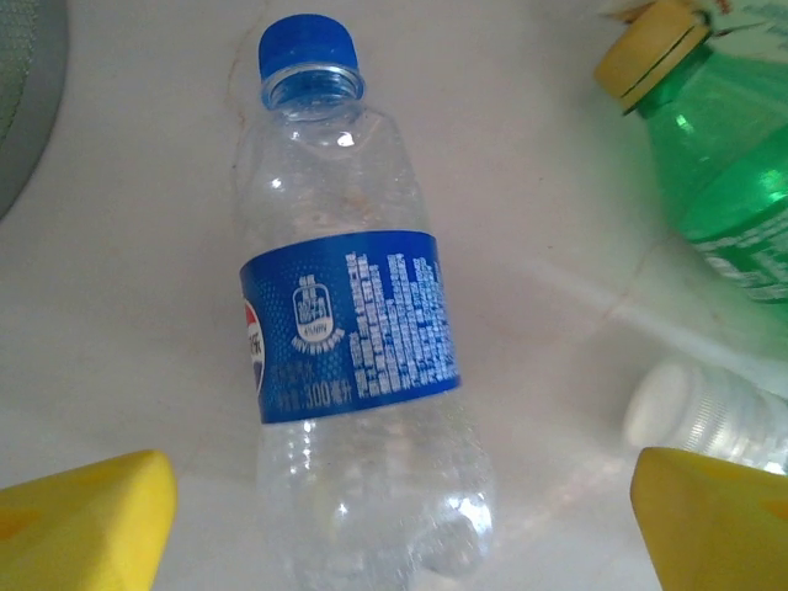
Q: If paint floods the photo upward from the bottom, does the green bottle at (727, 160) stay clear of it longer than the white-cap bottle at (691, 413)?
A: yes
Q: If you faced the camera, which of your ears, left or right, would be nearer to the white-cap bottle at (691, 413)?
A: left
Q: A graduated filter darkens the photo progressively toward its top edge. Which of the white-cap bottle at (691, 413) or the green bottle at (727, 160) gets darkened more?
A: the green bottle
